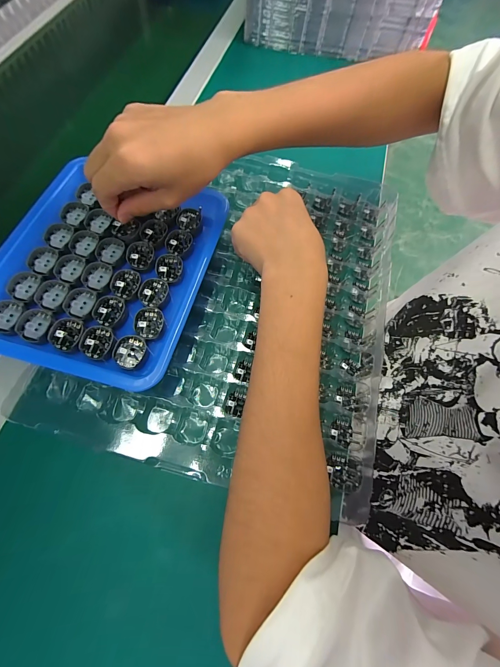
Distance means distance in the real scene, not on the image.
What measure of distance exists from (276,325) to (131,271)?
0.152 meters

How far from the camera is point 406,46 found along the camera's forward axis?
47.8 centimetres

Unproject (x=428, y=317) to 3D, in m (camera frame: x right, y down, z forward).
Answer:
(0.162, -0.014, 0.255)

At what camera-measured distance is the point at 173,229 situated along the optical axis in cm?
28.4

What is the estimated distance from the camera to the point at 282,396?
18.3 centimetres

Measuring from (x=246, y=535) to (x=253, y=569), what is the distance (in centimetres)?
1.6

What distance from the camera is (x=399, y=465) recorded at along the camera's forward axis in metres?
0.263

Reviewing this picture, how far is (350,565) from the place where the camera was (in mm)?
153

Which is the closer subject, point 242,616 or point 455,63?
point 242,616

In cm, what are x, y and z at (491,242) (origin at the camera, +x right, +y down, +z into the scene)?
(18.1, -6.8, 21.2)

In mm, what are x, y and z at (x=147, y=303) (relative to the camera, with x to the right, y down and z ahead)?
(-93, -27, 253)

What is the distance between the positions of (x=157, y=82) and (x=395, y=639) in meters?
1.902

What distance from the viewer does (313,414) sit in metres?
0.181

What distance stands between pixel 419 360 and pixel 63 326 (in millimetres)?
332

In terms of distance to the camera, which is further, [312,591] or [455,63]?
[455,63]

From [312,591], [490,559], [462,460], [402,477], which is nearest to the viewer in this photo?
[312,591]

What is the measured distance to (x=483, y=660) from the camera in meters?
0.117

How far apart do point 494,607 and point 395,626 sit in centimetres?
6.1

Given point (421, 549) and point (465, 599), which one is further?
point (421, 549)

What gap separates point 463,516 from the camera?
197mm

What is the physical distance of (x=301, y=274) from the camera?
0.674 ft

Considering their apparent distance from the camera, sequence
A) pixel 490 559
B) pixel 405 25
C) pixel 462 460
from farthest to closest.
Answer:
pixel 405 25
pixel 462 460
pixel 490 559

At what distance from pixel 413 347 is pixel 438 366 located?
0.091ft
